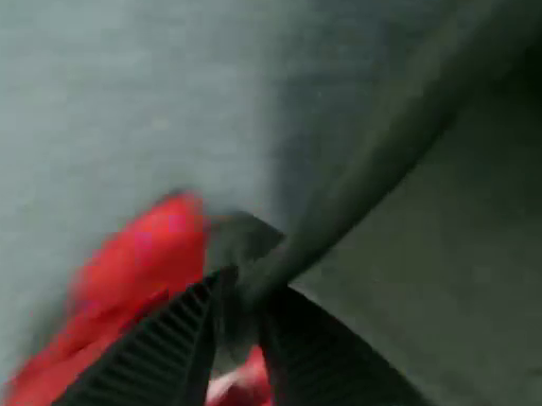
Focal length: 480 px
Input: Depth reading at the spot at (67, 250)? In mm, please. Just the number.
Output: 311
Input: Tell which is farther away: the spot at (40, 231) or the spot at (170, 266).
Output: spot at (40, 231)
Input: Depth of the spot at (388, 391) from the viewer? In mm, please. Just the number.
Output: 84
